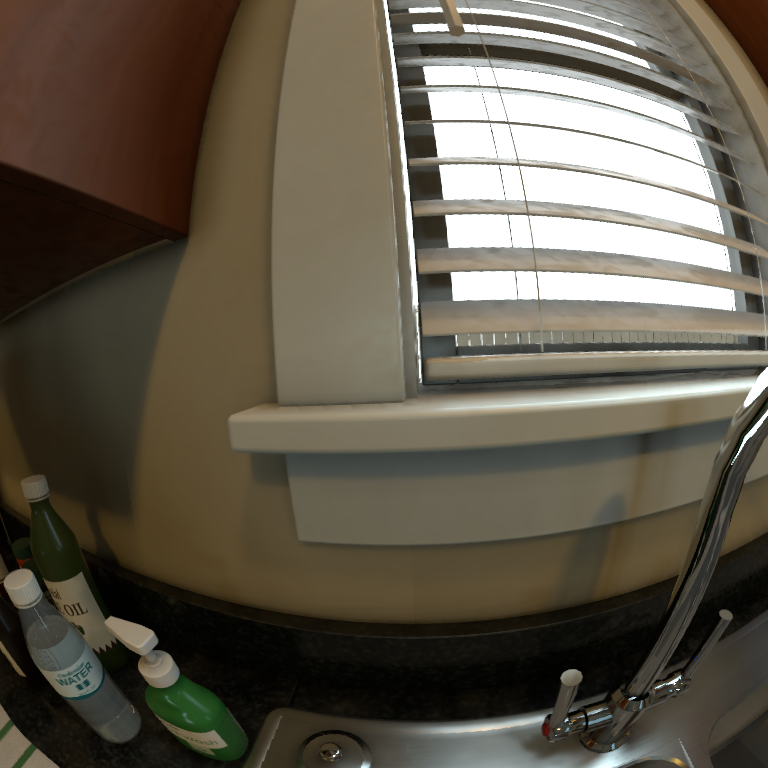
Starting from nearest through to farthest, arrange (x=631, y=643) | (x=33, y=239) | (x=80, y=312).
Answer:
1. (x=33, y=239)
2. (x=631, y=643)
3. (x=80, y=312)

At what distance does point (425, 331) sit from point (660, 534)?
0.987 feet

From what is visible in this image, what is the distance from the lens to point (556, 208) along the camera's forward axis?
234mm

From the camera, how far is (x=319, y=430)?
19.3cm

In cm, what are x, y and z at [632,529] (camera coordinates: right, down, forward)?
(22.6, 13.2, 22.5)

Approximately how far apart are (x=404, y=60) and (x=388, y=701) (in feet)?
2.112

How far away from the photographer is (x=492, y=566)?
242 millimetres

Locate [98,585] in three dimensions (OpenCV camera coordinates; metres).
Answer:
(-0.404, 0.285, 0.287)

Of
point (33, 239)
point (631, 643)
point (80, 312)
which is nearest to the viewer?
point (33, 239)

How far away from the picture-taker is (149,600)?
0.271 metres

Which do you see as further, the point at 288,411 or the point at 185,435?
the point at 185,435

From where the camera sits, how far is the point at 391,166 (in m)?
0.220

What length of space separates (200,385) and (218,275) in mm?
93

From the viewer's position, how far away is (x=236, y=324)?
0.245m

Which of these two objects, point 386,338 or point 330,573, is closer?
point 386,338

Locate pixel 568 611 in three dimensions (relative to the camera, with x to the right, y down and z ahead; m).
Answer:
(0.174, 0.214, 0.230)

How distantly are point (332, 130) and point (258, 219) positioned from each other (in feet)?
0.305

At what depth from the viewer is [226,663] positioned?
0.267 meters

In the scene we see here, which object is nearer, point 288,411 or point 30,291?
point 288,411

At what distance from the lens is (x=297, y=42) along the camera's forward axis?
0.195 m

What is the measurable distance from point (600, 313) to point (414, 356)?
6.65 inches

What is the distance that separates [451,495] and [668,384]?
0.674 ft

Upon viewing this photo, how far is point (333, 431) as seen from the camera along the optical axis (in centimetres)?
19.2
